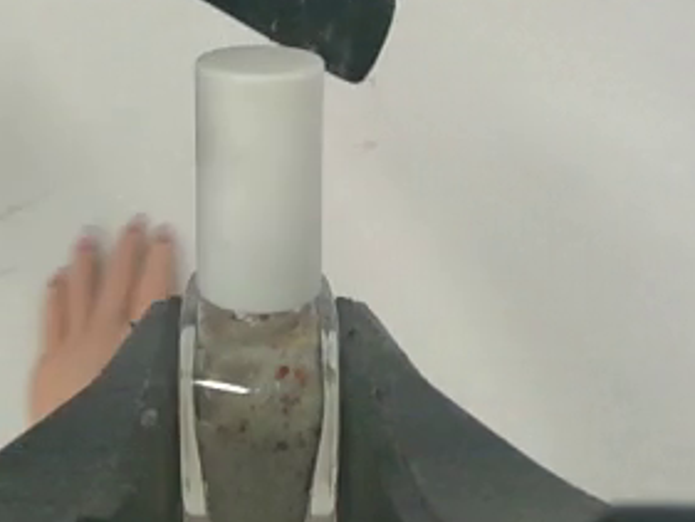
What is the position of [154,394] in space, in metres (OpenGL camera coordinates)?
(-0.021, -0.014, -0.104)

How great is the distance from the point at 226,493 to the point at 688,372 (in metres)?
0.41

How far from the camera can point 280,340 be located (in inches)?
4.80

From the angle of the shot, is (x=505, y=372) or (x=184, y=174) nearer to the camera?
(x=505, y=372)

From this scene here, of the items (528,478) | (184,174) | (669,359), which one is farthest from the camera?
(184,174)

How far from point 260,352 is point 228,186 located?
0.02 m

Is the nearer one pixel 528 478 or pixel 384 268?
pixel 528 478

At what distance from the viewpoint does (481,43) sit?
2.038ft

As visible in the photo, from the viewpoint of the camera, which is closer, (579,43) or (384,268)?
(384,268)

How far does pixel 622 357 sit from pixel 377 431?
0.42 m

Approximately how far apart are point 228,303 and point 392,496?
0.161 feet

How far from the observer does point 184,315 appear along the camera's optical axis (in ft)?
0.43

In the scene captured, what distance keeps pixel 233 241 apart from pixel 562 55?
1.727 feet

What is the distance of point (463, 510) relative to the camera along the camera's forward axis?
75 mm

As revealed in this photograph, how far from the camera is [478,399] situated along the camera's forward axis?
0.49 meters

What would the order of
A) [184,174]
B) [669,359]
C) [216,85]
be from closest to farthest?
[216,85], [669,359], [184,174]

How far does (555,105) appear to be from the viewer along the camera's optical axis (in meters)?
0.59

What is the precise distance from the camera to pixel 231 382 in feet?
0.39

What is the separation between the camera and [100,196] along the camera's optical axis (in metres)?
0.58

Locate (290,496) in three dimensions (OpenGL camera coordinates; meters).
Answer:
(-0.007, -0.030, -0.125)

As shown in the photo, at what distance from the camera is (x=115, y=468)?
0.277ft

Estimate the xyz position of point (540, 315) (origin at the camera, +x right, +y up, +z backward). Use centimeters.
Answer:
(10.0, -2.8, -51.5)

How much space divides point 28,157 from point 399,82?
0.24 meters
